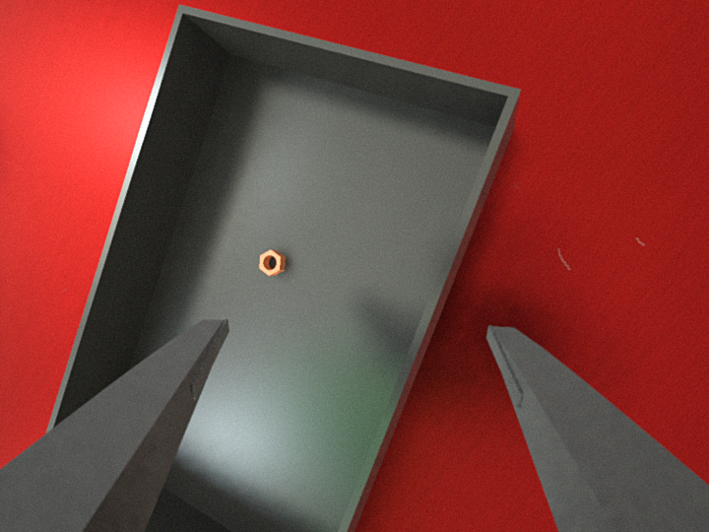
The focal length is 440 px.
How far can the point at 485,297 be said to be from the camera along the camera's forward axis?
0.170 meters

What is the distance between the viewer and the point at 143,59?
0.219m

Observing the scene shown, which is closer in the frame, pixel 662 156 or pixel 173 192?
pixel 662 156

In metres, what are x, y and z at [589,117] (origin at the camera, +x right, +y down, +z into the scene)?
(0.085, -0.054, 0.160)

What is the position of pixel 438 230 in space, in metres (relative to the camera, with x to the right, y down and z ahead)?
(0.033, -0.014, 0.172)

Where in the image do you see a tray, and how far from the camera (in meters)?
(345, 232), 0.183 meters

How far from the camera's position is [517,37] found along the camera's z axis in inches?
6.58

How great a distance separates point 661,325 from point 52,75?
0.308 meters

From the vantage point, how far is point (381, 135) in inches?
7.06

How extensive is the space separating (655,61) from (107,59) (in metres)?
0.245

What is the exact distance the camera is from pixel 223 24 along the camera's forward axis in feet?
0.538

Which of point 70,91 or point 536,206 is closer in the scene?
point 536,206

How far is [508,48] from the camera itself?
0.168 metres

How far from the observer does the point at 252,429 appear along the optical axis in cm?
19.5

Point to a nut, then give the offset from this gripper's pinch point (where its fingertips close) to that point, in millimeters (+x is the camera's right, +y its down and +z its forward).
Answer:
(266, 259), offset (-39, -20, 71)

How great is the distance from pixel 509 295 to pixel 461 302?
0.018 metres

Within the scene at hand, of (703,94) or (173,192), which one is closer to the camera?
(703,94)

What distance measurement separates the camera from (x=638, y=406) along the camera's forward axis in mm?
154

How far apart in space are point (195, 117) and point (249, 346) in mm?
104
